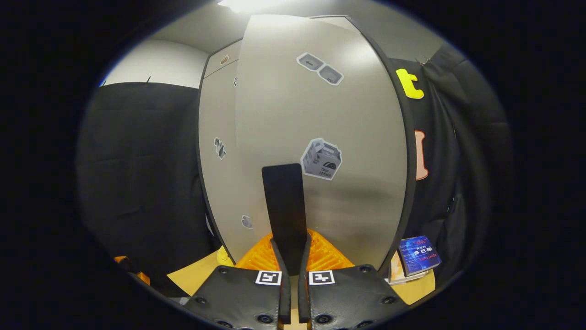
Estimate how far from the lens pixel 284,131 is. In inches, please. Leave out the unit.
5.7
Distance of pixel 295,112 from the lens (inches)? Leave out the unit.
5.5
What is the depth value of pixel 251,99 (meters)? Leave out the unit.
0.150
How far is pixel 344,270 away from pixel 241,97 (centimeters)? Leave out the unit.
21.1
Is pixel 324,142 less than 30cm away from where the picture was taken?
Yep
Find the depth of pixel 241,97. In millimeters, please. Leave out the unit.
153
